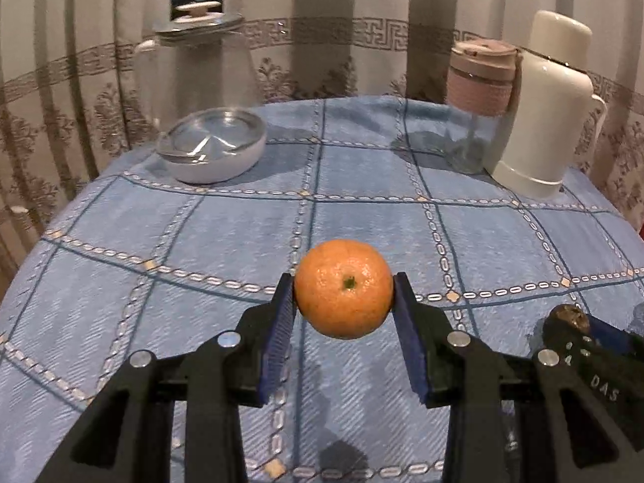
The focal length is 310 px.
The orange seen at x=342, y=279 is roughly 1.4 in across.
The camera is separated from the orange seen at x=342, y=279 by 4.1 in.
